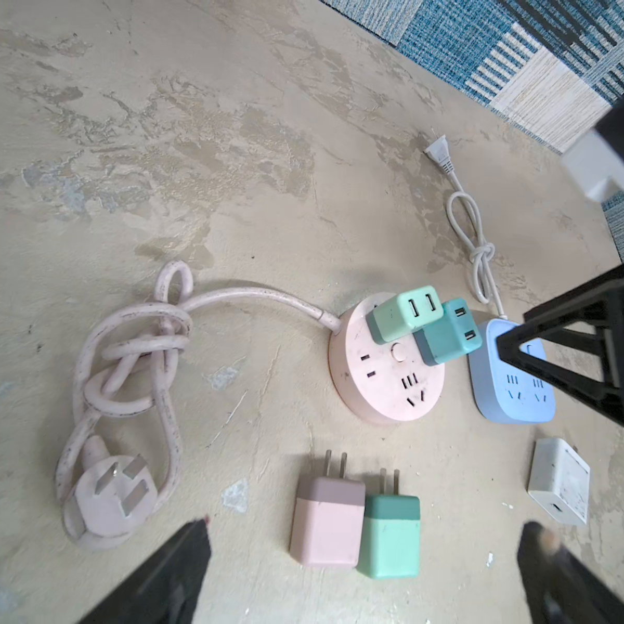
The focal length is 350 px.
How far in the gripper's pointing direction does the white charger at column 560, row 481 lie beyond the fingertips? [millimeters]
165 millimeters
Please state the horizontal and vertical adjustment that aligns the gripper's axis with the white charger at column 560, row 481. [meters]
Right: 0.19 meters / down: 0.21 meters
